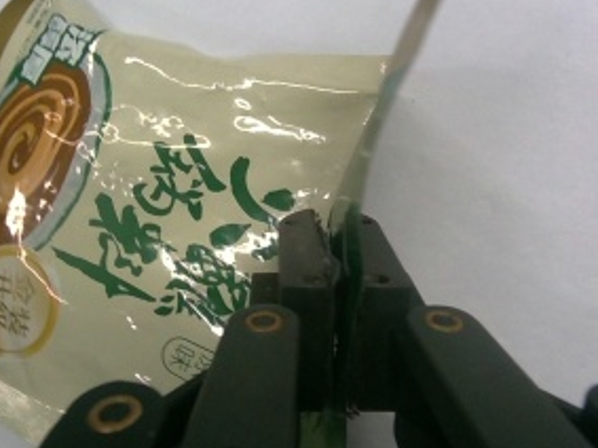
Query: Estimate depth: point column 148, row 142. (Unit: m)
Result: The camera is 0.122 m from point column 148, row 142.
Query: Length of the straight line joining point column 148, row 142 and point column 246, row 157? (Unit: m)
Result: It comes to 0.026 m.
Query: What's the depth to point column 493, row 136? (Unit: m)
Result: Somewhere near 0.127 m.
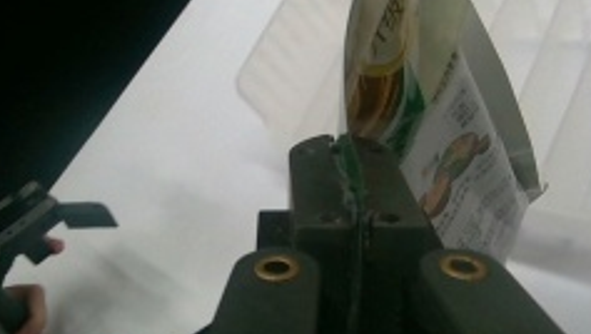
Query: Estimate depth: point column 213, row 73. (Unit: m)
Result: The camera is 0.540 m from point column 213, row 73.
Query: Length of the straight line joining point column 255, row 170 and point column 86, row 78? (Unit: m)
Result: It comes to 0.691 m.
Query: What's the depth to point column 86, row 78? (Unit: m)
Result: Somewhere near 1.000 m.
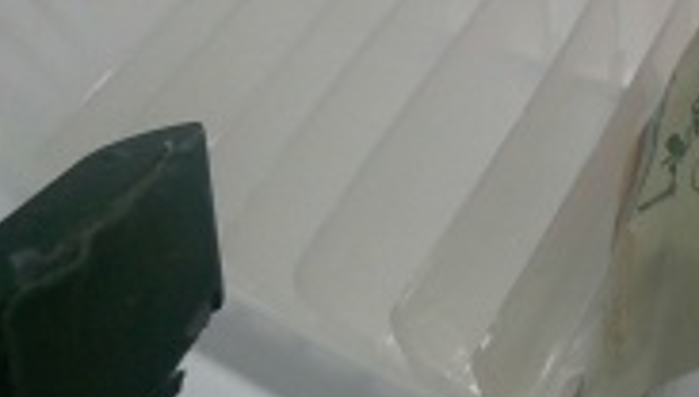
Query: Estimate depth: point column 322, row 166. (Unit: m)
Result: The camera is 0.255 m from point column 322, row 166.
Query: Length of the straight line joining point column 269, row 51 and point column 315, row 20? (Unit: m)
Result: It comes to 0.020 m.
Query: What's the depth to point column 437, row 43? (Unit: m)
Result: Somewhere near 0.271 m.
